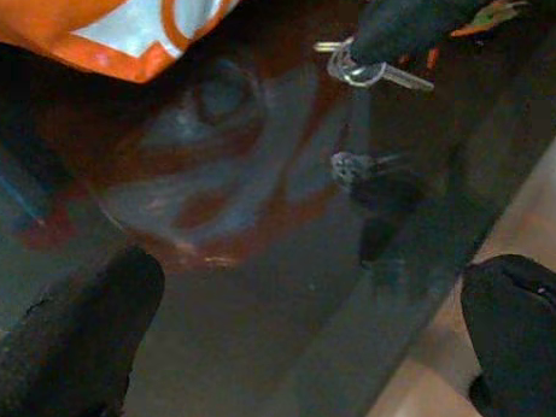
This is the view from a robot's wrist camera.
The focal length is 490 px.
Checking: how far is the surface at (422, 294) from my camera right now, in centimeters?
23.5
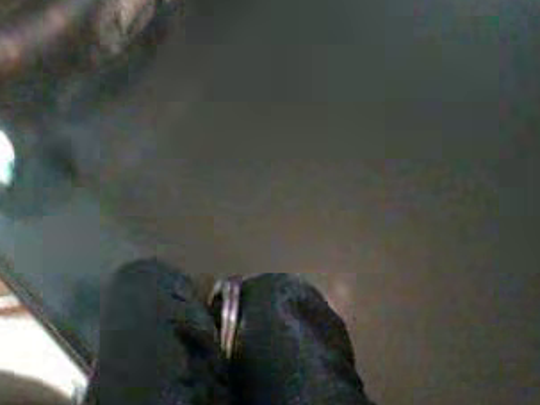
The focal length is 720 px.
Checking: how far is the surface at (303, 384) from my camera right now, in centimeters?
7.0
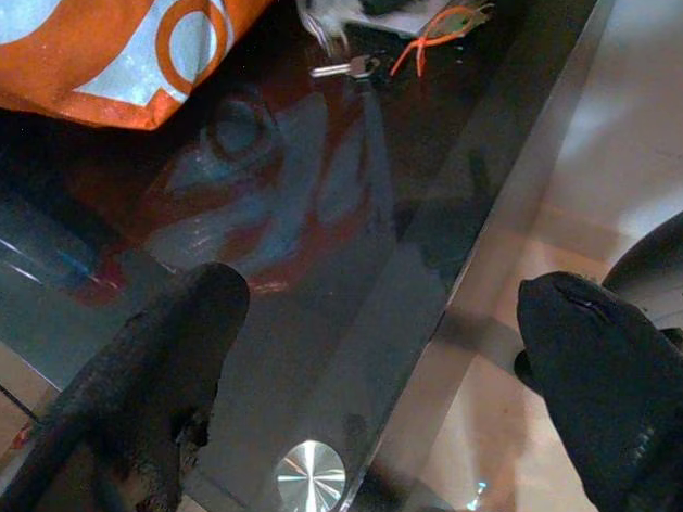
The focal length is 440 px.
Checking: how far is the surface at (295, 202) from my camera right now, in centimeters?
26.2
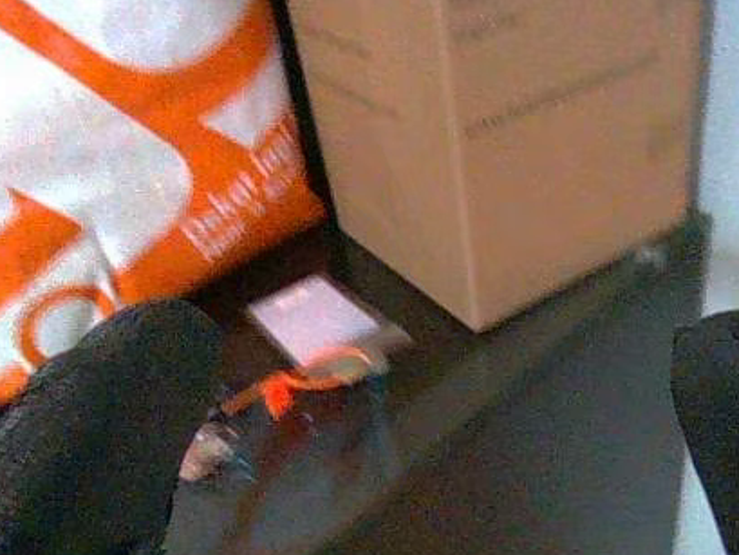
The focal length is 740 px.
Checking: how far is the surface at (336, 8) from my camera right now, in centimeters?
40.3
